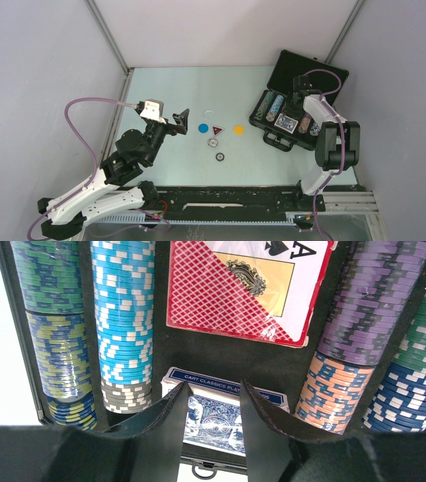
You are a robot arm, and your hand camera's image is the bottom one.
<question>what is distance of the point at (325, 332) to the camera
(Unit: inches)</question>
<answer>About 5.5 inches.</answer>
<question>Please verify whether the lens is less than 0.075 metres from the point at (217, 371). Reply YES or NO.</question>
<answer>NO.</answer>
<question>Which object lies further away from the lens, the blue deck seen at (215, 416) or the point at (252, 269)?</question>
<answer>The blue deck seen at (215, 416).</answer>
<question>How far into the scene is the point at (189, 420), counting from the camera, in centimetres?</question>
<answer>About 16.8 centimetres.</answer>
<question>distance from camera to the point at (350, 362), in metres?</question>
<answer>About 0.132 metres.</answer>
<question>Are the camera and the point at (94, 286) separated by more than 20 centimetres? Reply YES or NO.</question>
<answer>NO.</answer>
